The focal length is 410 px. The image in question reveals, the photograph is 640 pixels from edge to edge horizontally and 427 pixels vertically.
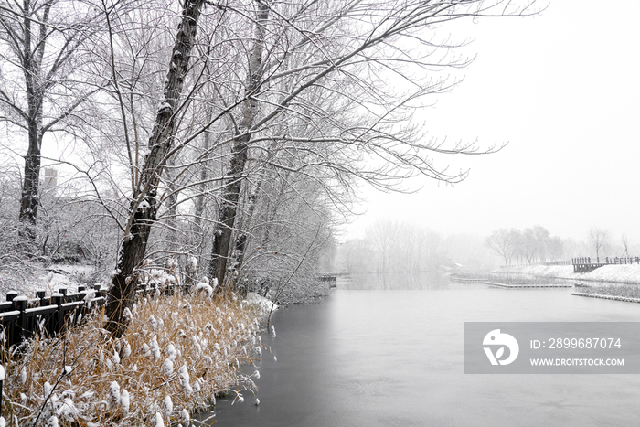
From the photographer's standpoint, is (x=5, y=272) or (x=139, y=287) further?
(x=5, y=272)

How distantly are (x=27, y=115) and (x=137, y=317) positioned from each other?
9.72 metres

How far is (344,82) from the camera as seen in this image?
6633 mm

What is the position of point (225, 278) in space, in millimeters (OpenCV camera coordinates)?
(-2299, 1577, 10078)

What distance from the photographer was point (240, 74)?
7.62m

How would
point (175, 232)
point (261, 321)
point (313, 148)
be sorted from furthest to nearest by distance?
point (261, 321)
point (175, 232)
point (313, 148)

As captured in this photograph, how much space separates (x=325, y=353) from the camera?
7777 millimetres

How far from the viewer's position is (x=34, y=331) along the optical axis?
3.87m

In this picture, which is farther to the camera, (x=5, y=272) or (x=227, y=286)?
(x=227, y=286)

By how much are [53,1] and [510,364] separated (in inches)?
365

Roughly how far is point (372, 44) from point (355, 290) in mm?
25251

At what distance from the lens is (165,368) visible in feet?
10.00

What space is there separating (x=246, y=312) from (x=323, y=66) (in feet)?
20.4

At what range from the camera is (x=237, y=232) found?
39.0 feet

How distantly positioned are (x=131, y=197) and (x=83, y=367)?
2.24m

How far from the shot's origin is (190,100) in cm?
442

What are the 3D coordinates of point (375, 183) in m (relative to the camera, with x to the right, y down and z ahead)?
(0.87, -0.48, 6.55)

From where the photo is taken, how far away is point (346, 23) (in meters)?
7.36

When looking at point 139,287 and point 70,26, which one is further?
point 139,287

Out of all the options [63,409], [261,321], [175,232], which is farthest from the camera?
[261,321]

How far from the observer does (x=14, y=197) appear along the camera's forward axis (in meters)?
10.9

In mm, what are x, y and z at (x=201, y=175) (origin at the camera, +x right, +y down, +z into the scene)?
(-2837, -920, 9938)

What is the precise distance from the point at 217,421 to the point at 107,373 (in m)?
1.41
